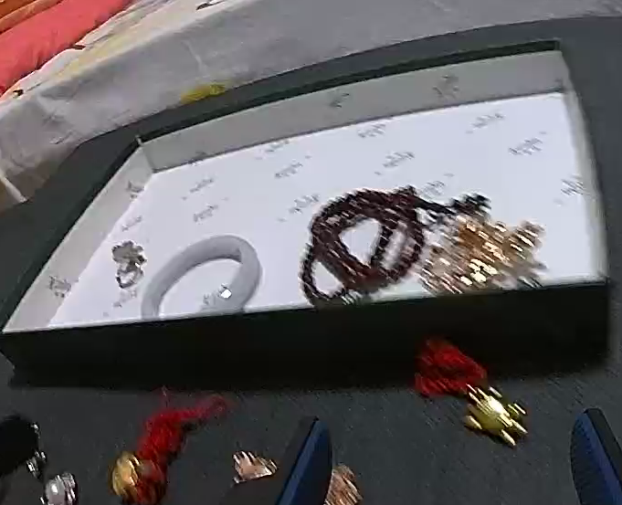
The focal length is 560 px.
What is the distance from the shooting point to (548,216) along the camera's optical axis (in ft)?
0.75

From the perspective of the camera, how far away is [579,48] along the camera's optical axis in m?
0.38

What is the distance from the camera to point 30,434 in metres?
0.18

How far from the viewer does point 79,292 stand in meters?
0.35

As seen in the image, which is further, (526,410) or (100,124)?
(100,124)

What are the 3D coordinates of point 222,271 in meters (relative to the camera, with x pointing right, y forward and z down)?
(-0.048, 0.297, 0.010)

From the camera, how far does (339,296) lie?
240 mm

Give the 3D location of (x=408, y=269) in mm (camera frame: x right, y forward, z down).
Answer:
(42, 238, 7)

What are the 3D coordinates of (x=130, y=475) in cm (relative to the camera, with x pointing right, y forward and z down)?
(-7.7, 20.7, 8.6)

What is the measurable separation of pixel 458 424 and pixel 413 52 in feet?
1.32

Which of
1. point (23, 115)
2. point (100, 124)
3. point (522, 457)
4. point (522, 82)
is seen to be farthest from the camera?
point (23, 115)

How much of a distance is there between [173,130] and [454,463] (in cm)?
34.2

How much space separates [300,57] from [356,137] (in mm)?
282

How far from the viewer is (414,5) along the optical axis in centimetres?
52.2

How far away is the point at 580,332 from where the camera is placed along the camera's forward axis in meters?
0.17

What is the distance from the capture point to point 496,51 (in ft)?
1.03

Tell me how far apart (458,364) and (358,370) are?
0.04 m

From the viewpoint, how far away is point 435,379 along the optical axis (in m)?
0.18

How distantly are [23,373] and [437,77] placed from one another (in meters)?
0.32

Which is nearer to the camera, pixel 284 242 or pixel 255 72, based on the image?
pixel 284 242

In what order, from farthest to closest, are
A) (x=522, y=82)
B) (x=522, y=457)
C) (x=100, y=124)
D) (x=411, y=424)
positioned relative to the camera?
1. (x=100, y=124)
2. (x=522, y=82)
3. (x=411, y=424)
4. (x=522, y=457)

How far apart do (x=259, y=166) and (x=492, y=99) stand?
0.16 m

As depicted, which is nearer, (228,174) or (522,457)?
(522,457)
